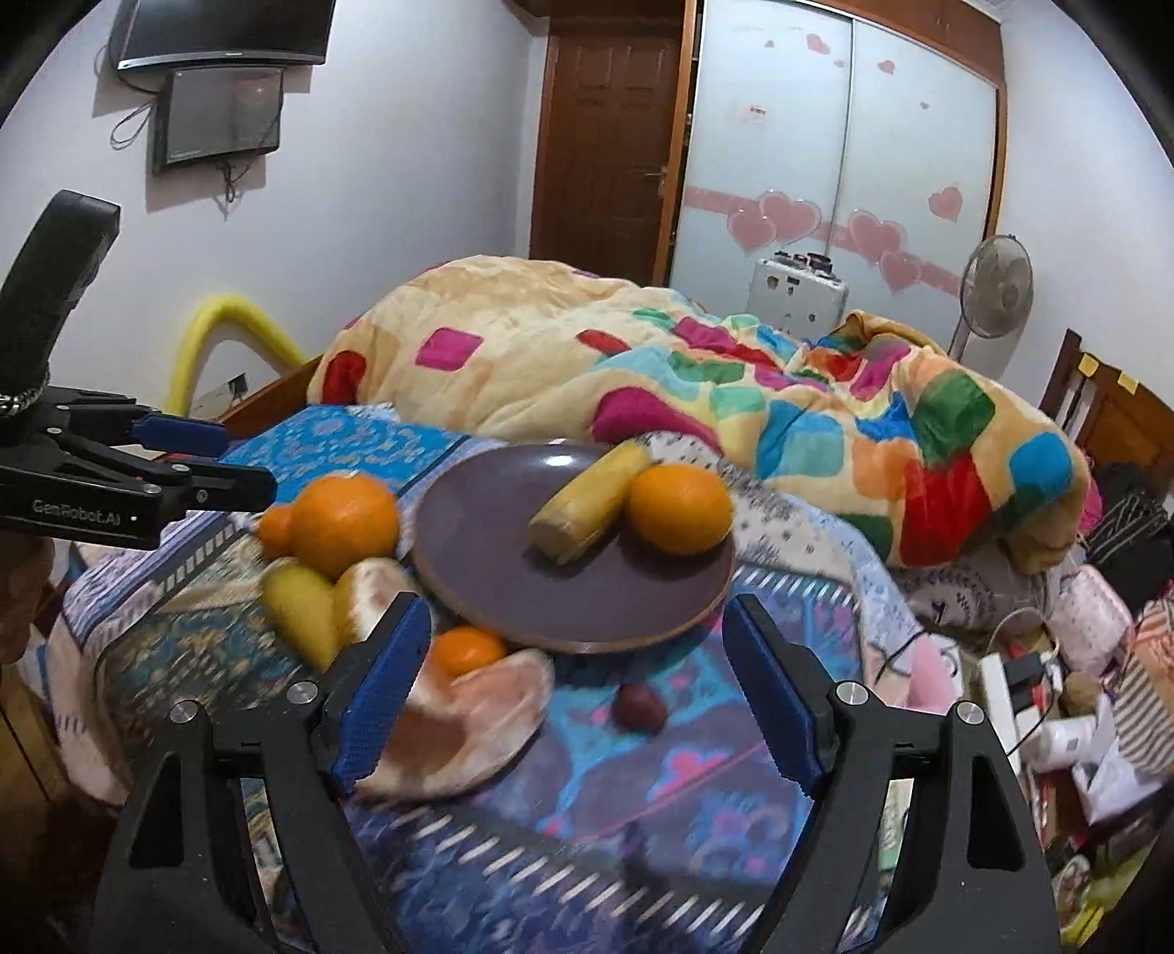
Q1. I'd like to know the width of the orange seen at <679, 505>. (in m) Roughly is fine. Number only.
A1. 0.06

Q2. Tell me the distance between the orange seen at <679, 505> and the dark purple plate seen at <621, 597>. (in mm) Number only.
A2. 61

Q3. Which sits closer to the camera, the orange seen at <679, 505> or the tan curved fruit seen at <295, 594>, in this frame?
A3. tan curved fruit

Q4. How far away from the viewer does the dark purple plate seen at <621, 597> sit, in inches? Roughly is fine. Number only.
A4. 10

